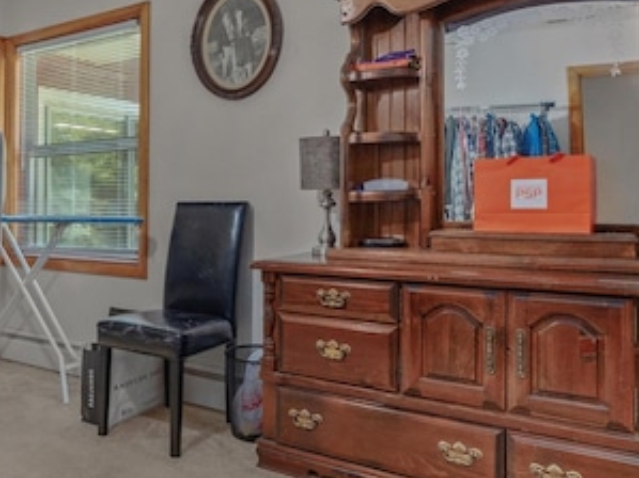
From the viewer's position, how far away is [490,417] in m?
2.34

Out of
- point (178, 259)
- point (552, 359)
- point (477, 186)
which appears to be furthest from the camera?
point (178, 259)

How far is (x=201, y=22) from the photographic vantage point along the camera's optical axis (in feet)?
12.1

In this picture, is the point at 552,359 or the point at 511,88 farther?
the point at 511,88

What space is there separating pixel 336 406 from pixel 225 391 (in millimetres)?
1053

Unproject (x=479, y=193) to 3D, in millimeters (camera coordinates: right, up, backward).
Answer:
(562, 160, -2691)

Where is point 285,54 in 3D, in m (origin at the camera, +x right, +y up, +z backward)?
(-0.19, 0.89, -3.43)

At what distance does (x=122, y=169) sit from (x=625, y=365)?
116 inches

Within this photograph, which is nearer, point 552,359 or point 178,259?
point 552,359

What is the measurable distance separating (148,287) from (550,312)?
234 centimetres

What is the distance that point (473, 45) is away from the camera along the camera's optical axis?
2.90 meters

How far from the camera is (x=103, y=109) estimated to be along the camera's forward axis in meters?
4.19

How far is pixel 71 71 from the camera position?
4350mm

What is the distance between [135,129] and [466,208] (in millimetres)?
2143

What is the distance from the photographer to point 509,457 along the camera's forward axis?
2.32 meters

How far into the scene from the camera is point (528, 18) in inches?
111

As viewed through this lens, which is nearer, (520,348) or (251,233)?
(520,348)

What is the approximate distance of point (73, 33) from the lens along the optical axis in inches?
166

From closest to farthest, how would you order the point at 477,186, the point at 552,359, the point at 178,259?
the point at 552,359
the point at 477,186
the point at 178,259

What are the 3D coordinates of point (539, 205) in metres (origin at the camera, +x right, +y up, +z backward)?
(0.74, 0.11, -2.60)

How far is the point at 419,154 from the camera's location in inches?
117

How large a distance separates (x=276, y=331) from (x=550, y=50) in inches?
56.9

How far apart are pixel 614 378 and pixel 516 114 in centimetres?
107
